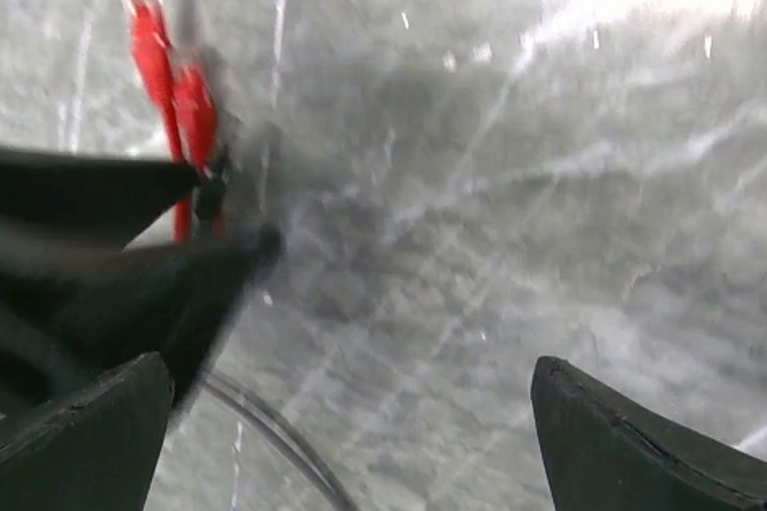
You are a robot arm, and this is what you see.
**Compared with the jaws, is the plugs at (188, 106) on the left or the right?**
Looks like left.

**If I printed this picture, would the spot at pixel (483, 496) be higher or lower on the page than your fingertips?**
In the picture, the spot at pixel (483, 496) appears lower than the fingertips.

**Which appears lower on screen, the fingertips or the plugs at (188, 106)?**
In the photo, the fingertips appear lower than the plugs at (188, 106).

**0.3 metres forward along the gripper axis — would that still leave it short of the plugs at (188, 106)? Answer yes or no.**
no

